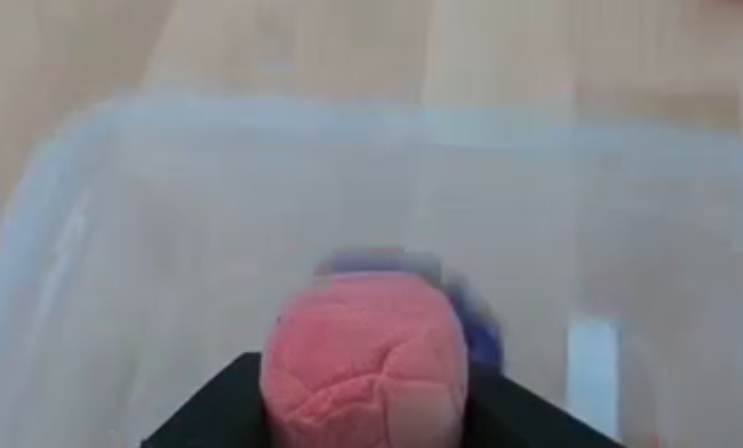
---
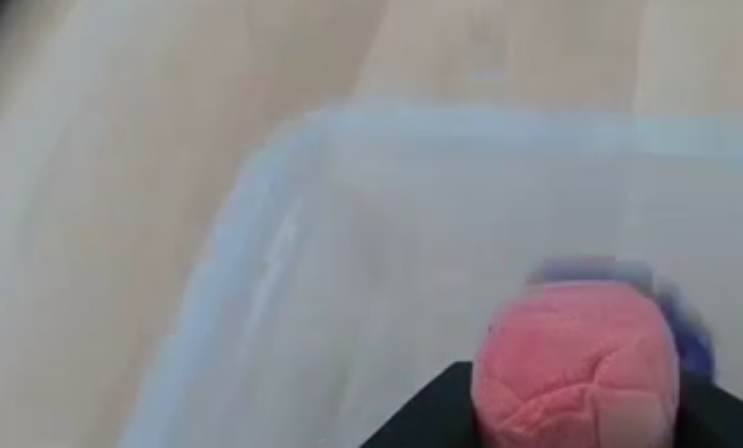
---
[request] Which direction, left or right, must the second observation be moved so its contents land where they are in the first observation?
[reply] left
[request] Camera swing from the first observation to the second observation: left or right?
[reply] left
